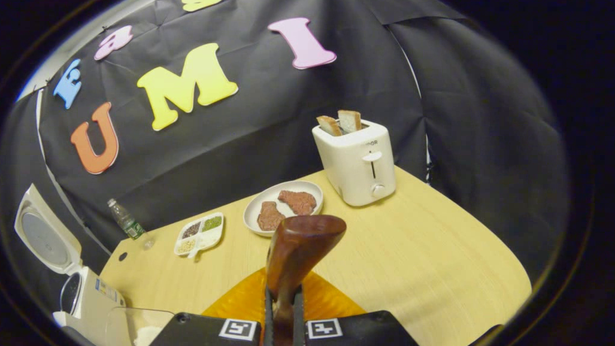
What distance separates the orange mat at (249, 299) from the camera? approximately 81 mm
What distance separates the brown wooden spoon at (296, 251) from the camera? approximately 73 mm
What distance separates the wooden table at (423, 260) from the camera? approximately 222 mm
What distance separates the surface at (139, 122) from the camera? approximately 504 mm
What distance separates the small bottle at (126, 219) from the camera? approximately 386 mm
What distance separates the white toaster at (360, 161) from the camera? approximately 338 mm
